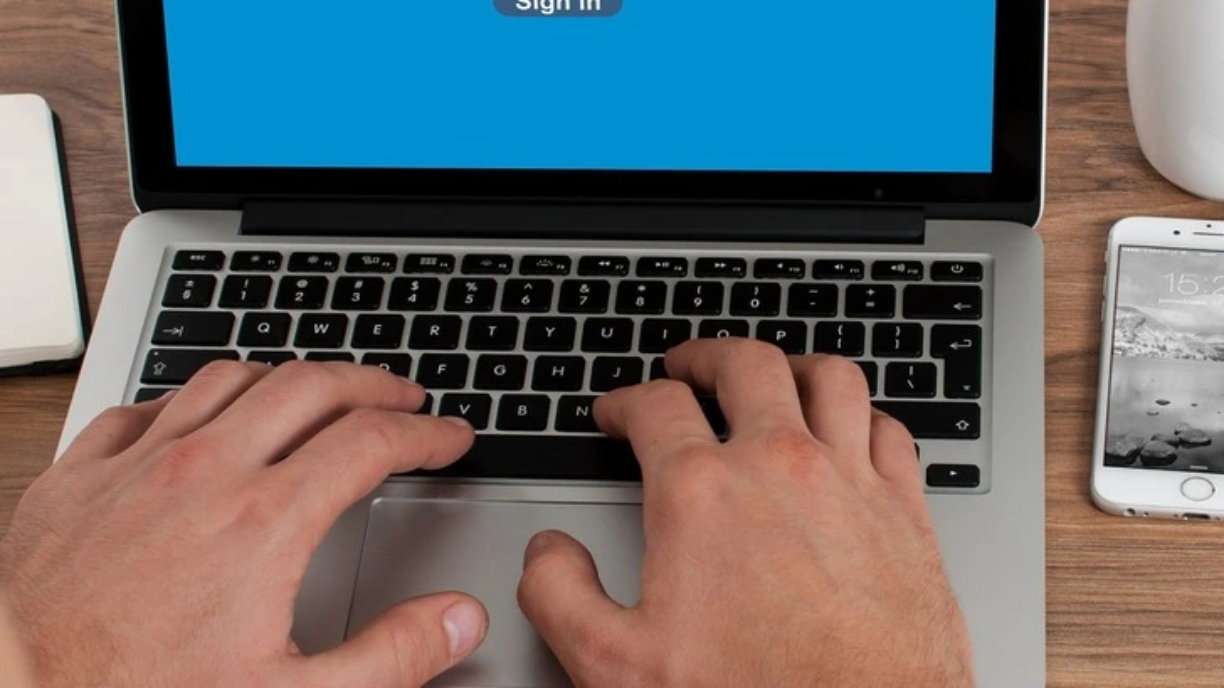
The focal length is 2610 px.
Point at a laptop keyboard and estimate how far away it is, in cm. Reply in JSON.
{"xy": [584, 335], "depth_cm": 86.2}
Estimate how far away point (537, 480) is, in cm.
82.9
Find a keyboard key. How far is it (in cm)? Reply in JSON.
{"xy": [545, 458], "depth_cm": 83.1}
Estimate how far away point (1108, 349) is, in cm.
86.8
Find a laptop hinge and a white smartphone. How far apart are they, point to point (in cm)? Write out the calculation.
Laptop hinge: pixel (582, 219), depth ≈ 89.9 cm
White smartphone: pixel (1202, 372), depth ≈ 85.8 cm
Offset in the image plane ≈ 21.4 cm
Depth offset = 89.9 − 85.8 = 4.1 cm
Distance = √(offset in the image plane² + depth offset²) = √(21.4² + 4.1²) = 21.8 cm
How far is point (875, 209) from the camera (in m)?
0.898
